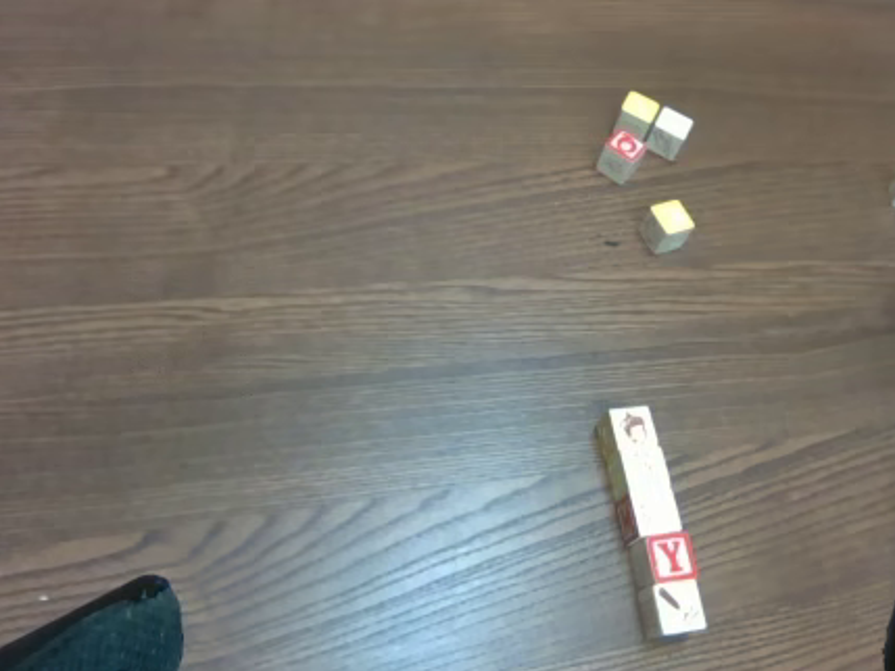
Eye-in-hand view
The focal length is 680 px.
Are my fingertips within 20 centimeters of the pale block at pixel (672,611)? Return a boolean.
False
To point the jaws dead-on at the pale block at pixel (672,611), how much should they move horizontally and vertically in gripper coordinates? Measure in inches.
Right 3.6 inches, down 9.5 inches
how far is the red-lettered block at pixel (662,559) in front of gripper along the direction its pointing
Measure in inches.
10.4 inches
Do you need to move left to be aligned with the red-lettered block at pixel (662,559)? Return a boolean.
False
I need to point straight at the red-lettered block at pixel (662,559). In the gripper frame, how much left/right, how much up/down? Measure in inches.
Right 3.4 inches, down 8.7 inches
